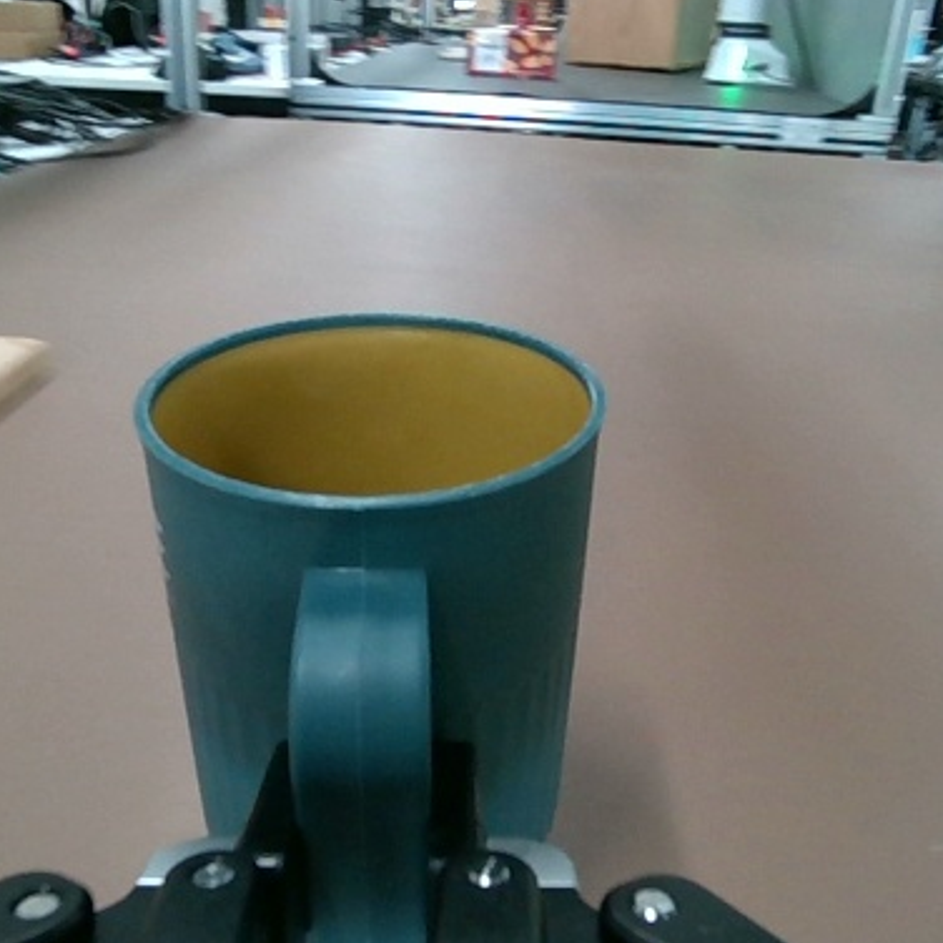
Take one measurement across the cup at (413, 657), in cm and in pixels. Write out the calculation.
Real size ≈ 7.0 cm
Edge pixels: (186, 697), (574, 630)
Size in the image = √((574 - 186)² + (697 - 630)²) = 394 px
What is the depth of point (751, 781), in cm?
24.9
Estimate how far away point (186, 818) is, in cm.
23.0
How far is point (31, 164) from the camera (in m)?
1.006
